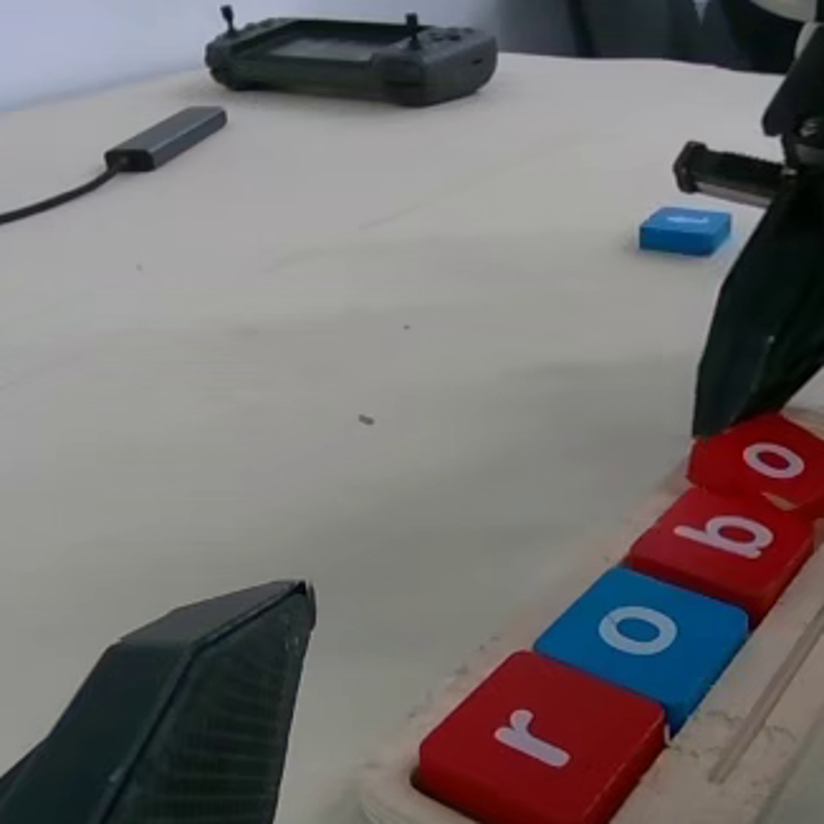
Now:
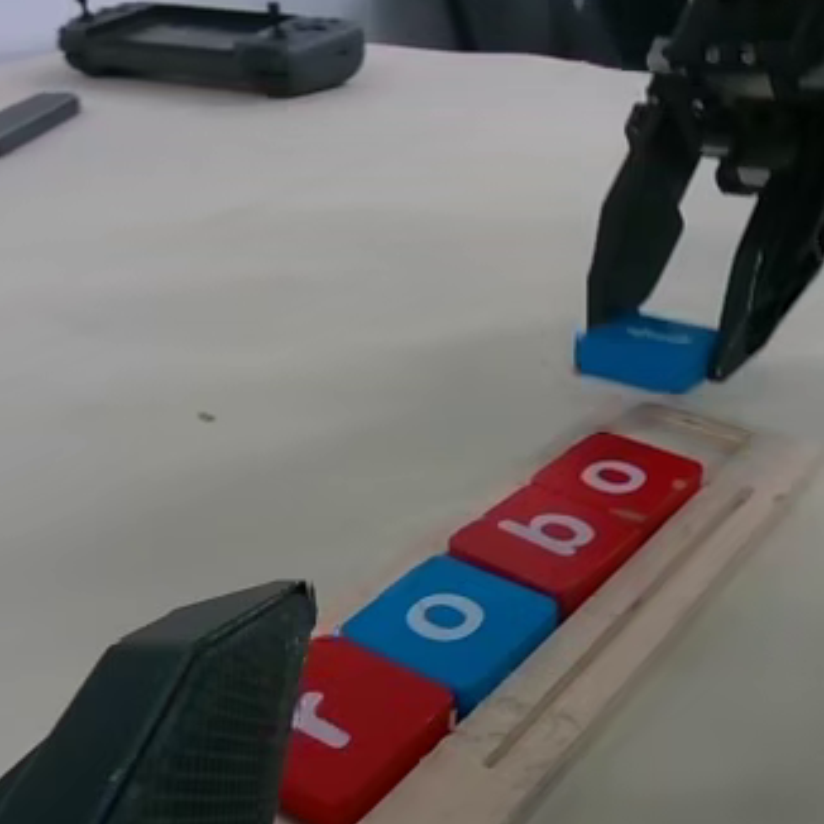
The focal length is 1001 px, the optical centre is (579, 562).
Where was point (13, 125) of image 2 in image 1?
[166, 138]
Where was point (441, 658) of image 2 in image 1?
[642, 672]
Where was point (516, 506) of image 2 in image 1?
[688, 510]
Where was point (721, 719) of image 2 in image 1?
out of view
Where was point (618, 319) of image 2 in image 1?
moved
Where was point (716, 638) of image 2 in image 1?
out of view
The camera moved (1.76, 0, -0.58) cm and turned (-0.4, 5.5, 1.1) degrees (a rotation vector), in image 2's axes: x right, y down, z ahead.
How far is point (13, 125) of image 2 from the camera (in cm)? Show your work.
In image 1: (166, 138)
Lens distortion: too large to triangulate
Estimated depth ≈ 49.3 cm
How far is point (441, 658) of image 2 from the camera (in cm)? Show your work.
In image 1: (642, 672)
Lens distortion: small
Without the rotation = (642, 672) rotated by (0.4, -5.5, -1.1) degrees = (548, 664)
Disparity in x = 548 − 441 = 107 px
Pixels from centre = 548 − 579 = -31 px
Depth = (focal length × move right − pixels from centre × move ahead) ÷ disparity = (1001 × 1.76 − (-31) × (-0.58)) ÷ 107 = (1761.76 − 17.98) ÷ 107 = 1743.78 ÷ 107 = 16.3 cm
